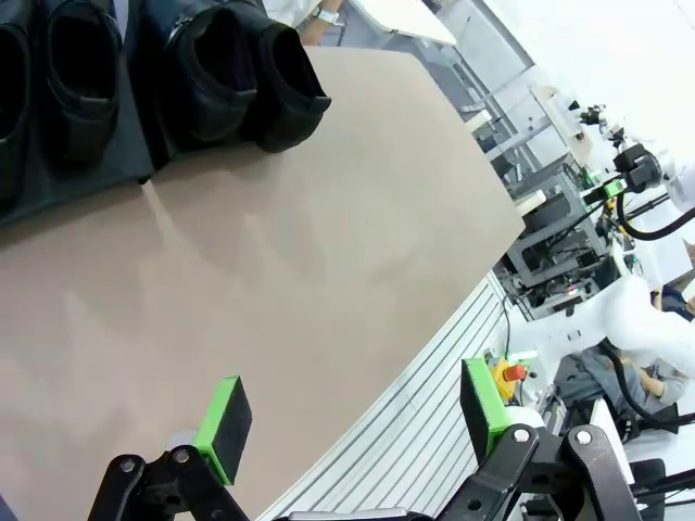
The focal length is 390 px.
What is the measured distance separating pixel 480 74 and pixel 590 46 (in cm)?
122.6

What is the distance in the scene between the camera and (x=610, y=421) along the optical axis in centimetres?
107.2

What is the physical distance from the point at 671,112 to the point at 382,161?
3.485 m

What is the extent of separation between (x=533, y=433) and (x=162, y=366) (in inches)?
14.23

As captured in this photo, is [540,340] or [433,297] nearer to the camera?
[433,297]

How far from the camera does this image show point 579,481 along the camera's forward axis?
0.246ft

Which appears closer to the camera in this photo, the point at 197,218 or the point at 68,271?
the point at 68,271

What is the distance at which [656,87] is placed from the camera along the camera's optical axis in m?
2.454

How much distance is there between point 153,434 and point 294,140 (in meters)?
0.353

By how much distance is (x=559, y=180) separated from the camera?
7.046 feet

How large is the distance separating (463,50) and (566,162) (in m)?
1.977

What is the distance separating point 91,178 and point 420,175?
2.024 ft

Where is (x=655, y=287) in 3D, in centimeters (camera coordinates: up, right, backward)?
(-13.3, 199.7, -202.2)

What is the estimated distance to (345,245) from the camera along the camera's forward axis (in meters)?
0.576

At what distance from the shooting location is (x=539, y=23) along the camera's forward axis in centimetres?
293.6

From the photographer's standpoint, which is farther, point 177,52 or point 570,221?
point 570,221

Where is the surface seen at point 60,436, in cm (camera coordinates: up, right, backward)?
(-15.5, -26.2, -26.6)

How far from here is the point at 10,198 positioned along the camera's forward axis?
24.8 cm

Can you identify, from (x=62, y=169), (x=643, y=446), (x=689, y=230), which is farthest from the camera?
(x=689, y=230)

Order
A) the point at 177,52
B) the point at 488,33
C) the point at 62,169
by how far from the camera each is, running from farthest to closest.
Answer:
the point at 488,33, the point at 177,52, the point at 62,169

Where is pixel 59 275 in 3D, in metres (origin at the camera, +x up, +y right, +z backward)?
(-0.008, -0.287, -0.318)

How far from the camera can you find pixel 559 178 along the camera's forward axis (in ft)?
7.038

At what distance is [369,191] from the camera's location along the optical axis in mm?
656
